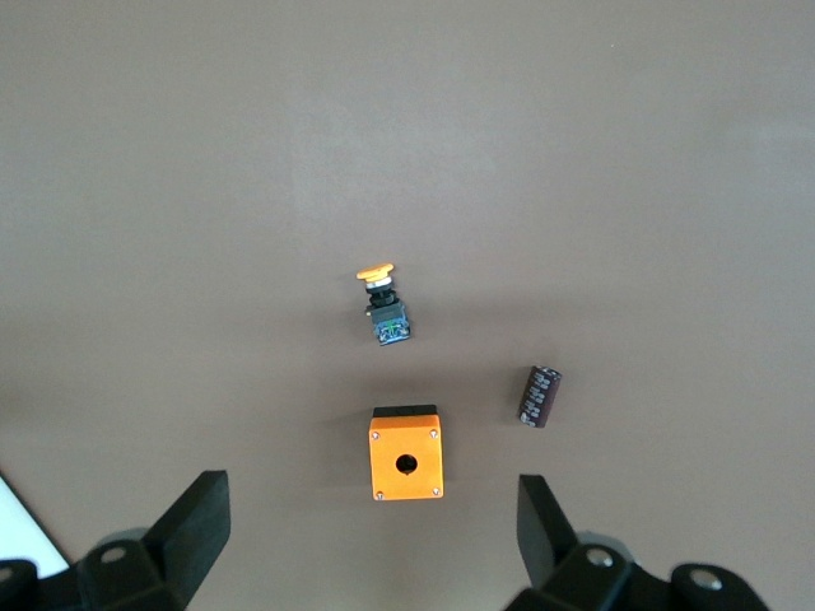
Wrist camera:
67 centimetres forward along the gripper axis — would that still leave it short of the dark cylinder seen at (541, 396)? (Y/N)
N
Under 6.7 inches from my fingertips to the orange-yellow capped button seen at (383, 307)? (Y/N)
N
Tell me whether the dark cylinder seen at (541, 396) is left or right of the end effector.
right
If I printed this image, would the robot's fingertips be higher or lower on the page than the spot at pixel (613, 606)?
higher
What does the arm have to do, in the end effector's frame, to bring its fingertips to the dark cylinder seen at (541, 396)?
15.3 centimetres right, 7.6 centimetres down, 35.0 centimetres forward
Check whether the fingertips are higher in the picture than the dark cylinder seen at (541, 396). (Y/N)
N
